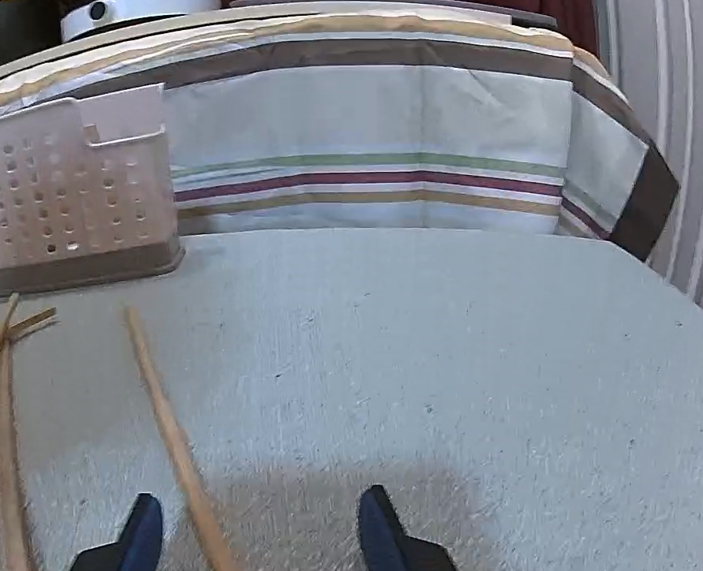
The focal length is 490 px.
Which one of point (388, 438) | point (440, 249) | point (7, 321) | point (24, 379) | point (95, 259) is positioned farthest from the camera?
point (440, 249)

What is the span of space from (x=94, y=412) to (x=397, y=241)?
0.276 meters

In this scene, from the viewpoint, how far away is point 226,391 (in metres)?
0.197

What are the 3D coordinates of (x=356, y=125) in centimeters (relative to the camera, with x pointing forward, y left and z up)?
(49.1, -1.0, 17.0)

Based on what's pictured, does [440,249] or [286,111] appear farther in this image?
[286,111]

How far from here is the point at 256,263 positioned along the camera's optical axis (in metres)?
0.347

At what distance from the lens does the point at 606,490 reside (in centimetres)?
14.5

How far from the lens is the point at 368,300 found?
28.5 centimetres

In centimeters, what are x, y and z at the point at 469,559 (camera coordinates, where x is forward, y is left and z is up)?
(12.0, -3.7, -7.6)

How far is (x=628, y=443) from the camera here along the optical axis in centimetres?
16.8

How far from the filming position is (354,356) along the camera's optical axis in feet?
0.739

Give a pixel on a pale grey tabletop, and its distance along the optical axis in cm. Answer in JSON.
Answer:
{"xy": [491, 407], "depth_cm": 19.0}

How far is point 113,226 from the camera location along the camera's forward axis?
1.055 feet

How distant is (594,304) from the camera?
0.966 ft

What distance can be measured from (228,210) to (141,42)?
0.230 m

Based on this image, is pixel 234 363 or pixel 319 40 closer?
pixel 234 363

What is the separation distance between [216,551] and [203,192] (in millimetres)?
449

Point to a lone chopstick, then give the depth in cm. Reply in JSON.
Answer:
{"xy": [199, 494], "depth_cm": 13.9}

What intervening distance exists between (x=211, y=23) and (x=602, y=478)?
593 millimetres
